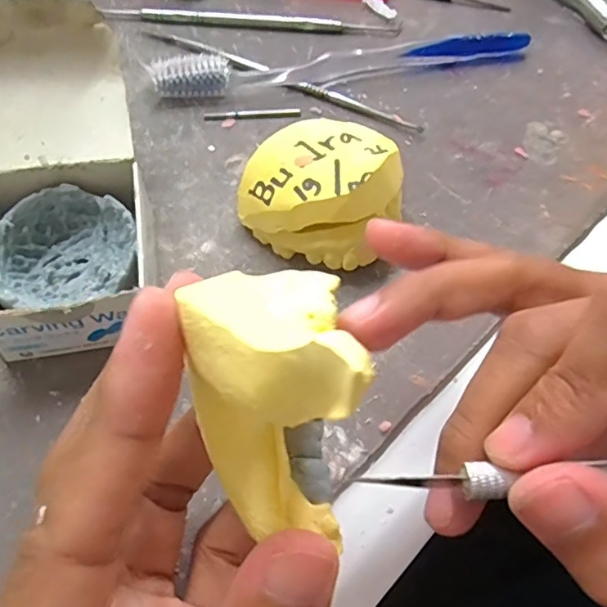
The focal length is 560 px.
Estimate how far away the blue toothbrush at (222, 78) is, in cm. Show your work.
Edge pixels: (151, 78), (523, 51)
Real size across the line of sight ≈ 18.1 cm
Size in the image = √((523 − 151)² + (78 − 51)²) = 373 px
Distance = focal length × real size ÷ size in the image = 560 × 18.1 ÷ 373 = 27.2 cm
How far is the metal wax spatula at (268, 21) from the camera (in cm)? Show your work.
Edge pixels: (100, 12), (399, 31)
Real size across the line of sight ≈ 15.3 cm
Size in the image = √((399 − 100)² + (31 − 12)²) = 300 px
Distance = focal length × real size ÷ size in the image = 560 × 15.3 ÷ 300 = 28.6 cm
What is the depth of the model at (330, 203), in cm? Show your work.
Edge pixels: (237, 194), (402, 194)
Real size across the line of sight ≈ 6.4 cm
Size in the image = 402 − 237 = 165 px
Distance = focal length × real size ÷ size in the image = 560 × 6.4 ÷ 165 = 21.7 cm
